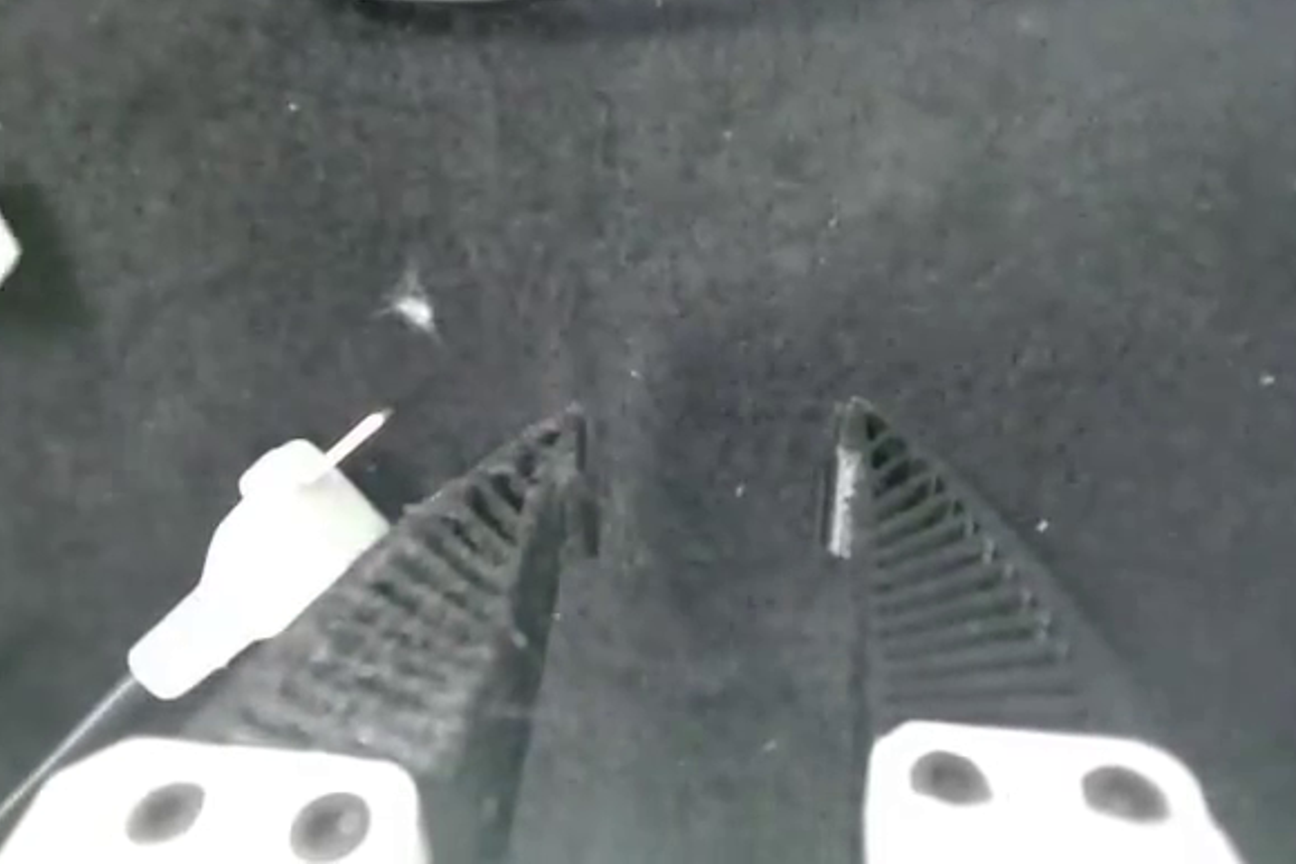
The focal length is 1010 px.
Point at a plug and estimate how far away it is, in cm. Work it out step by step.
Position in the image: (258, 562)
Opposite edges: (132, 676), (343, 475)
Size in the image = sqrt((343 - 132)^2 + (676 - 475)^2) = 291 px
True size ≈ 4.0 cm
Distance from the camera = focal length * true size / size in the image = 1010 * 4.0 / 291 = 13.9 cm
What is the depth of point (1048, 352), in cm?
12.6
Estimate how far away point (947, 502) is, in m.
0.107
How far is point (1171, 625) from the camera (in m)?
0.127
